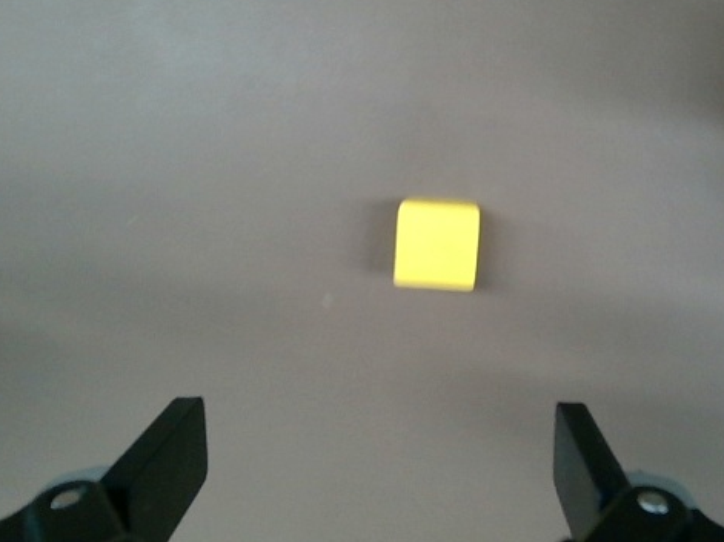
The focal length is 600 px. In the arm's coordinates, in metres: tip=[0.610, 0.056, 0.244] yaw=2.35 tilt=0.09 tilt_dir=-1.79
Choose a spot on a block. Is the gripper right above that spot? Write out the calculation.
Block: pixel (437, 244)
Spot straight below the gripper: (421, 284)
Offset right in the picture ≈ 0.010 m
Offset up in the picture ≈ 0.025 m
Picture right, in the arm's axes = (cos(yaw), sin(yaw)) = (cos(2.35), sin(2.35)) = (-0.703, 0.711)
Picture up, in the arm's axes = (-sin(yaw), cos(yaw)) = (-0.711, -0.703)
Move = offset right * picture right + offset up * picture up = 0.010 * (-0.703, 0.711) + 0.025 * (-0.711, -0.703) = (-0.025, -0.010) m
New position = tip + move = (0.610, 0.056) + (-0.025, -0.010) = (0.585, 0.046) m
Length of the move = sqrt((-0.025)^2 + (-0.010)^2) = 0.027 m
Lined up (within 0.02 m)? 0.027 >= 0.02, so no
